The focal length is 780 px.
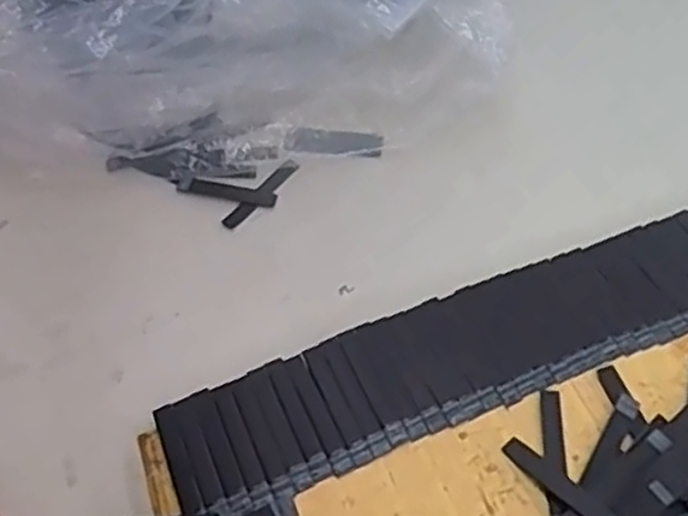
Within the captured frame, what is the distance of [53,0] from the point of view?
0.48m

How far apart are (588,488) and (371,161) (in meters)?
0.22

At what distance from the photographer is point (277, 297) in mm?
413

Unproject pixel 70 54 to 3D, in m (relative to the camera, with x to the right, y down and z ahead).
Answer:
(-0.150, -0.111, 0.412)

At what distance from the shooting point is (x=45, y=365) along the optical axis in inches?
15.84

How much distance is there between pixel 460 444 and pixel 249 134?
0.737 feet

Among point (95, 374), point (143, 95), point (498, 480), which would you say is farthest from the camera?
point (143, 95)

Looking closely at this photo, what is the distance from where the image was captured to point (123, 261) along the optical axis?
432 millimetres

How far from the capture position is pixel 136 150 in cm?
46.7

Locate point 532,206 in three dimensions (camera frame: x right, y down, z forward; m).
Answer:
(0.106, -0.030, 0.441)

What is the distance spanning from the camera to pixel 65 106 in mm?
444

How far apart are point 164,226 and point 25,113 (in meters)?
0.11

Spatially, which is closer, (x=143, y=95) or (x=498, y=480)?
(x=498, y=480)

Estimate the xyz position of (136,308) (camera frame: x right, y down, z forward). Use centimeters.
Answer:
(-10.9, 2.6, 41.2)

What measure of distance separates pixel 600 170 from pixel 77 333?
11.89 inches

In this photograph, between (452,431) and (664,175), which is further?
(664,175)

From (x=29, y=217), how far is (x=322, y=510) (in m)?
0.25

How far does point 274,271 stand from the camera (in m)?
0.42

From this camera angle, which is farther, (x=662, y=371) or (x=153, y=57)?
(x=153, y=57)

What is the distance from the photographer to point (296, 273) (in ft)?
1.38

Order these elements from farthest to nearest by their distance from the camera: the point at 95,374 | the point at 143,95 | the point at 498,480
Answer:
1. the point at 143,95
2. the point at 95,374
3. the point at 498,480

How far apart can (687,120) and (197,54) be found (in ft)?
0.96

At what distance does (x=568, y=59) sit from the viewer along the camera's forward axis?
0.48 metres
